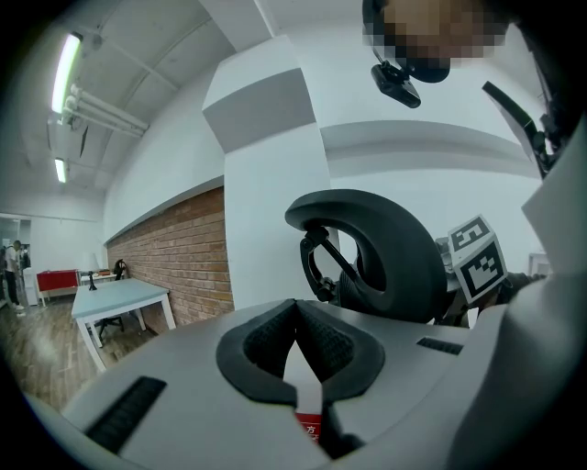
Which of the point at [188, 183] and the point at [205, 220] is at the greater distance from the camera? point at [205, 220]
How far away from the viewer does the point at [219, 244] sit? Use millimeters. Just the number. 746
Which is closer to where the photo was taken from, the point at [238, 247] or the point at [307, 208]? point at [307, 208]
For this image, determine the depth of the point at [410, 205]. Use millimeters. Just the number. 473
